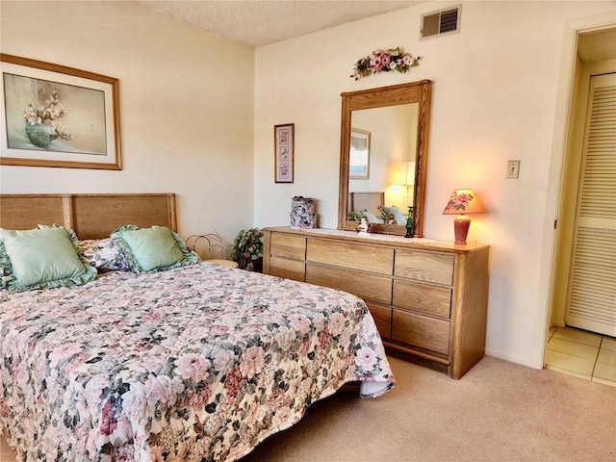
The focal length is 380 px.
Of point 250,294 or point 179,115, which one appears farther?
point 179,115

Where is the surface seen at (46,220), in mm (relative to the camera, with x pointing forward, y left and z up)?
(2643, 1801, 70)

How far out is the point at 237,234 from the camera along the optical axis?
13.2 feet

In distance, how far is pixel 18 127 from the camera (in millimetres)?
2496

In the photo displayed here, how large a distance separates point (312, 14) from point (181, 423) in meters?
3.14

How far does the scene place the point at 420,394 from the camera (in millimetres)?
2273

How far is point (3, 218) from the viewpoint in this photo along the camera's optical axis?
8.07ft

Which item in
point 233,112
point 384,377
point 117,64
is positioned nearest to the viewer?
point 384,377

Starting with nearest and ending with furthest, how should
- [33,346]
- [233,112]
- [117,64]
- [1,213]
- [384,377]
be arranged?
[33,346] < [384,377] < [1,213] < [117,64] < [233,112]

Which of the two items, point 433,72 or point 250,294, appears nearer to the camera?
point 250,294

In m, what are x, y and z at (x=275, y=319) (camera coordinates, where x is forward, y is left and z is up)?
(1.73, 0.15, -0.40)

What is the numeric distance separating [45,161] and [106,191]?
1.47 feet

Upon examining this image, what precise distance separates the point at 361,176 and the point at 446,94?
2.96 feet

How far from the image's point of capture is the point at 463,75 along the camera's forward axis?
2750 mm

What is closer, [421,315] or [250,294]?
[250,294]

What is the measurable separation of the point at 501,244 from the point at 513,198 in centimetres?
33

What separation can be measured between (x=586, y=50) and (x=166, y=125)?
3.40m

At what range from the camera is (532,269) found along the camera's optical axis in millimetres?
2568

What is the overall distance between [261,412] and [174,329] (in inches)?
19.3

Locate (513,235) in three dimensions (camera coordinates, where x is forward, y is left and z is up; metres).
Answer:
(2.63, -1.41, -0.03)

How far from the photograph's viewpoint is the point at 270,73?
12.9 ft

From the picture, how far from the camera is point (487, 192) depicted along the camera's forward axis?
2.71 m

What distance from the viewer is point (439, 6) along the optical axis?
9.24 ft
